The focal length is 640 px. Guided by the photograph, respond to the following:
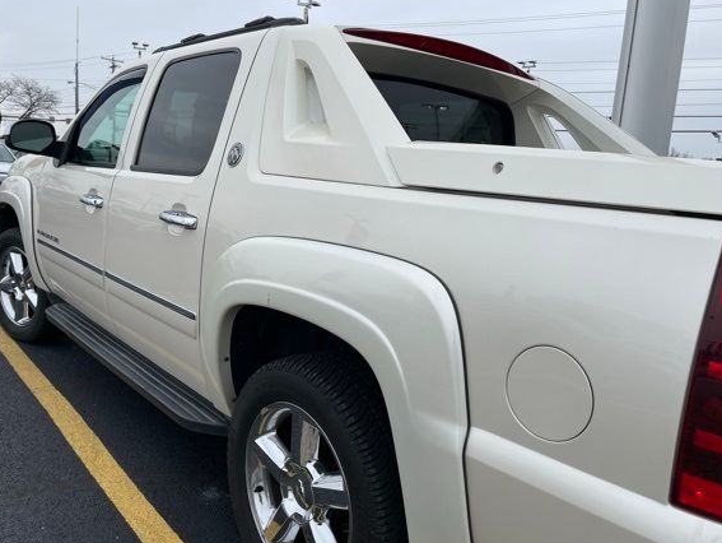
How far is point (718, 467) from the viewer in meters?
1.16

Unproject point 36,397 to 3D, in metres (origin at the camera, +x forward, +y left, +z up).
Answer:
(3.84, 1.95, -0.75)

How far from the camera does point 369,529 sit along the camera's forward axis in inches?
68.5

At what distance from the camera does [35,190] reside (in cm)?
413

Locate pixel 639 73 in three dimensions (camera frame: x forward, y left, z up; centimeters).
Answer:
(405, -176, 125)

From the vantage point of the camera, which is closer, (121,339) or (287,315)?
(287,315)

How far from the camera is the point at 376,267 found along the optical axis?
1670 mm

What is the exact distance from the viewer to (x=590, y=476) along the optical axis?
128 cm

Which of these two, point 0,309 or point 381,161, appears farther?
point 0,309

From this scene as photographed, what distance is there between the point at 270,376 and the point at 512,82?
1.79 m

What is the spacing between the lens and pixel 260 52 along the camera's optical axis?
2.43 metres

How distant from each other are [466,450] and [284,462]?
0.82 metres

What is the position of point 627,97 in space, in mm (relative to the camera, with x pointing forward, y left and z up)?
(4115, -1709, 1116)

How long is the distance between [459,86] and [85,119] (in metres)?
2.32

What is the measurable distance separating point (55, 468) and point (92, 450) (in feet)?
0.69

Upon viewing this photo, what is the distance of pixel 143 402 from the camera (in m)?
3.85

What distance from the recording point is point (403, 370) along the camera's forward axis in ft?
5.20

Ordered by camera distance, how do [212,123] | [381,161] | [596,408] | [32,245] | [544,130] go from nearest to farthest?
[596,408] < [381,161] < [212,123] < [544,130] < [32,245]

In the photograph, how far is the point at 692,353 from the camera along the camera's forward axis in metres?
1.15

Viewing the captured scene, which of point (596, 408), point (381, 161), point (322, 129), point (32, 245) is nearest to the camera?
point (596, 408)

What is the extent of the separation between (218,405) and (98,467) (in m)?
0.99

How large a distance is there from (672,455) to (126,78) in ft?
10.8

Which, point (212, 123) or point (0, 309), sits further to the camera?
point (0, 309)
